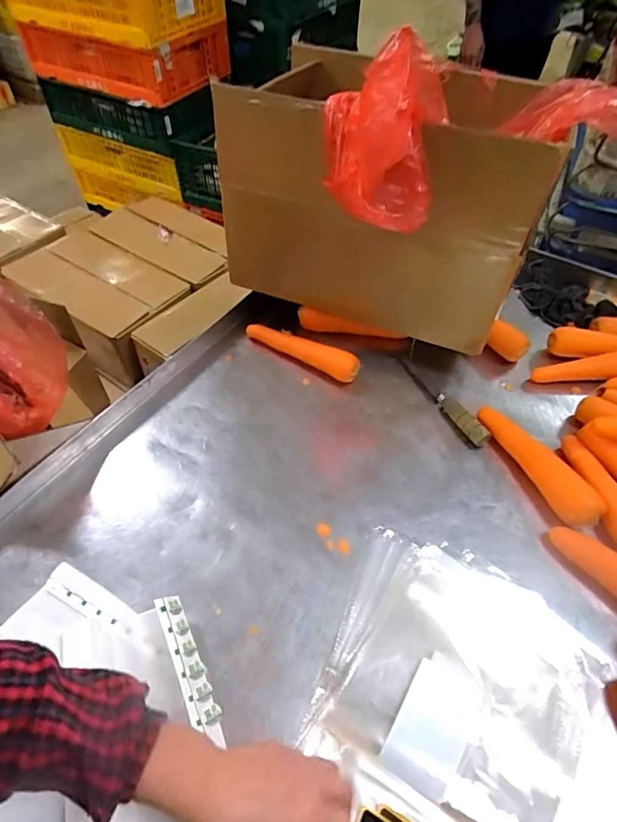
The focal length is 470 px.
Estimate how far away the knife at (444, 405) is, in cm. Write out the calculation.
Edges: (400, 357), (480, 448)
Real span across the view ≈ 18.3 cm
Apparent span = √((480 - 400)² + (448 - 357)²) = 121 px
Depth = focal length · real span / apparent span = 470 · 18.3 / 121 = 71.1 cm
